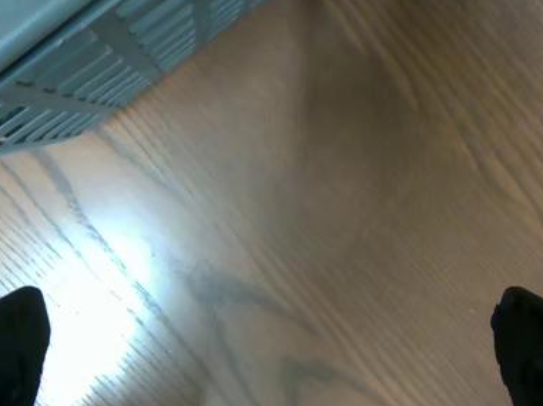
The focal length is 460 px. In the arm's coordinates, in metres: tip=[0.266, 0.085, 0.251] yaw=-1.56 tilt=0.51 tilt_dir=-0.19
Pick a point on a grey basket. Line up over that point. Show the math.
Grey basket: pixel (24, 50)
Going straight down, the gripper lands at: (226, 209)
Offset right in the picture ≈ -0.044 m
Offset up in the picture ≈ 0.051 m
Picture right, in the arm's axes = (cos(yaw), sin(yaw)) = (cos(-1.56), sin(-1.56)) = (0.011, -1.000)
Picture up, in the arm's axes = (-sin(yaw), cos(yaw)) = (1.000, 0.011)
Move = offset right × picture right + offset up × picture up = -0.044 × (0.011, -1.000) + 0.051 × (1.000, 0.011) = (0.051, 0.045) m
Target = tip + move = (0.266, 0.085) + (0.051, 0.045) = (0.317, 0.130) m
Distance to move = √(0.051² + 0.045²) = 0.068 m
Lined up before moving (within 0.02 m)? 0.068 ≥ 0.02, so no
